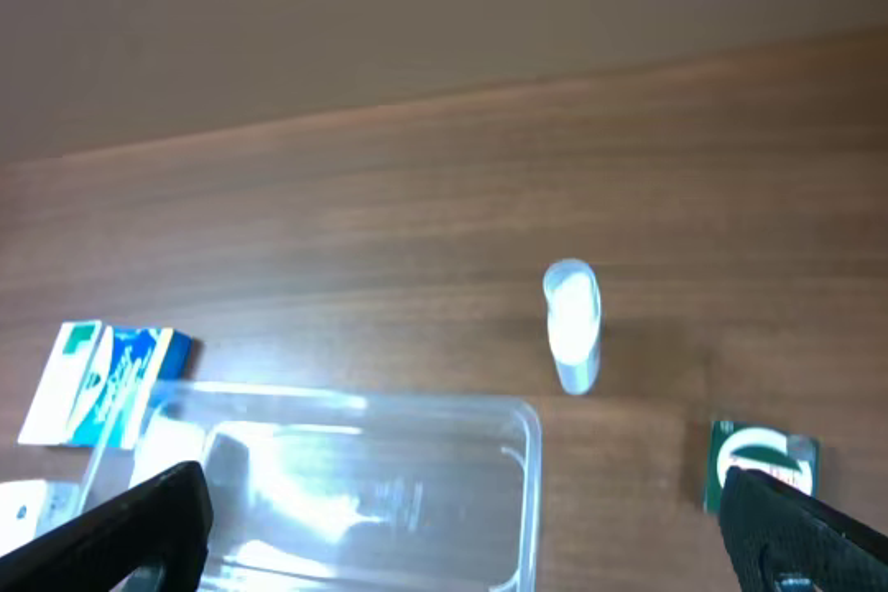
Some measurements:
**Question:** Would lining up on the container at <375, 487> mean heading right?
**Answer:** no

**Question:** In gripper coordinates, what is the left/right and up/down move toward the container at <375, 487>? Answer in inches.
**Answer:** left by 3.3, down by 9.5

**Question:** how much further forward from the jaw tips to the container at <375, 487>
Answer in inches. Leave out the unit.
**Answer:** 9.7

